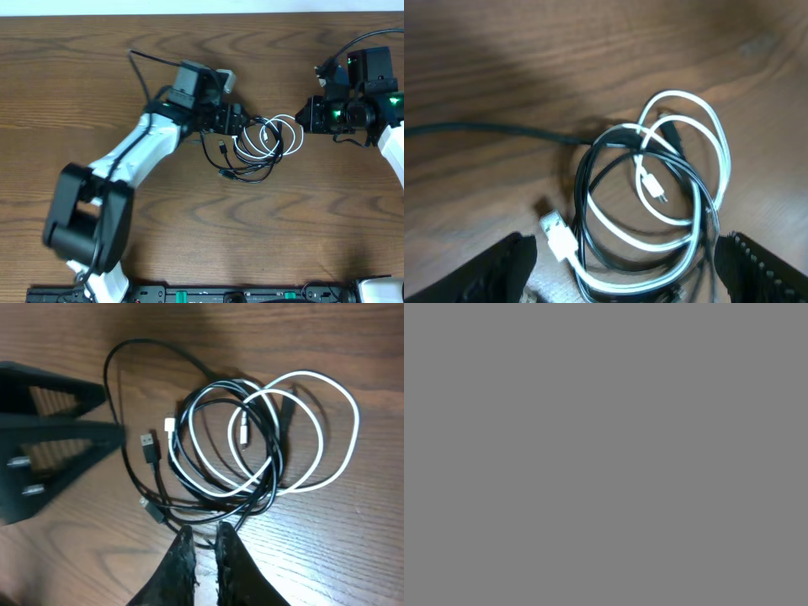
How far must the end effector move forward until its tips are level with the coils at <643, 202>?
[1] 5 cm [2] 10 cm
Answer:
2
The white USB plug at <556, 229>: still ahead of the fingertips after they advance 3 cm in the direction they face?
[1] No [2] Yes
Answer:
2
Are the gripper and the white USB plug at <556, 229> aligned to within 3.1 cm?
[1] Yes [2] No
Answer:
2
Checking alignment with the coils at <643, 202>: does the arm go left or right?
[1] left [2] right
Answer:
2
